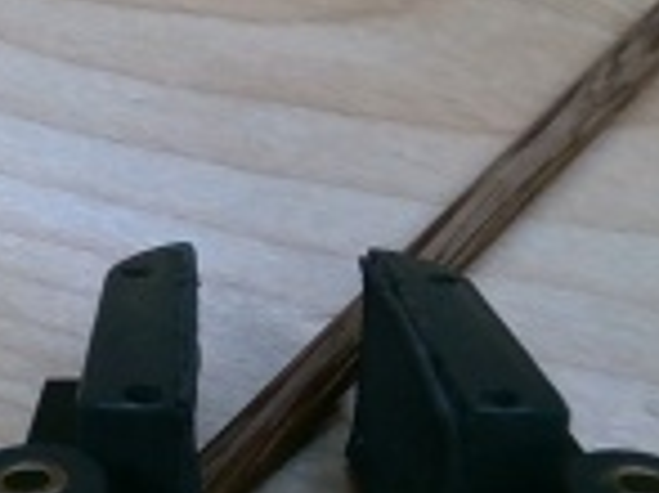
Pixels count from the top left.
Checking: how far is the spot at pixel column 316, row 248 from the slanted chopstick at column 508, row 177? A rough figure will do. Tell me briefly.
Best guess: 3 cm.
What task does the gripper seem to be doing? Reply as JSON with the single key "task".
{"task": "reaching for a thin brown stick, perhaps to pick it up"}
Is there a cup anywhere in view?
No, there is no cup in view.
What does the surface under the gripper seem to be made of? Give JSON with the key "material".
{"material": "wood"}
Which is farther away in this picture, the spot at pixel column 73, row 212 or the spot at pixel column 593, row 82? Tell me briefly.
That would be the spot at pixel column 593, row 82.
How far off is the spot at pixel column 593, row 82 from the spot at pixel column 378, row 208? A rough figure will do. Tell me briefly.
Roughly 4 cm in a straight line.
